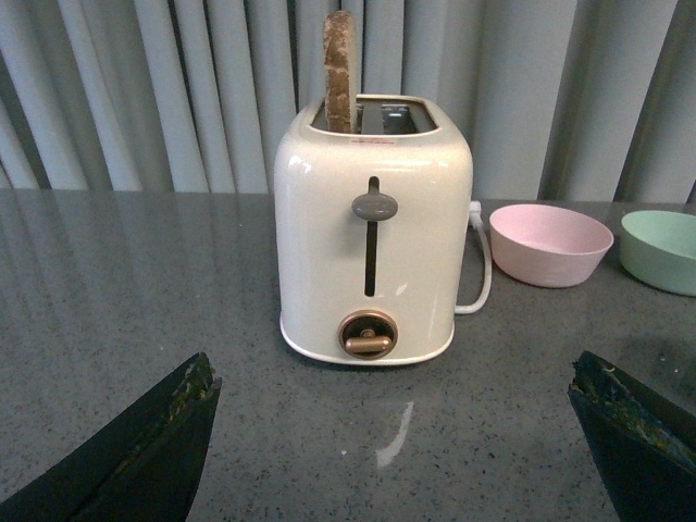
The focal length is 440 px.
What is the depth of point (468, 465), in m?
0.25
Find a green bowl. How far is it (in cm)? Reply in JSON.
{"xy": [668, 265], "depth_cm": 40.1}
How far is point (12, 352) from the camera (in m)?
0.33
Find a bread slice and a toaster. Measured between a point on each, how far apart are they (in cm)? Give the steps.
Bread slice: at (339, 27), depth ≈ 28.5 cm
Toaster: at (373, 200), depth ≈ 22.8 cm
Gap in the image plane ≈ 12.5 cm
Depth gap = 28.5 − 22.8 = 5.7 cm
Straight-line distance = √(gap in the image plane² + depth gap²) = √(12.5² + 5.7²) = 13.7 cm
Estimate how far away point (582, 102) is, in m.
0.58
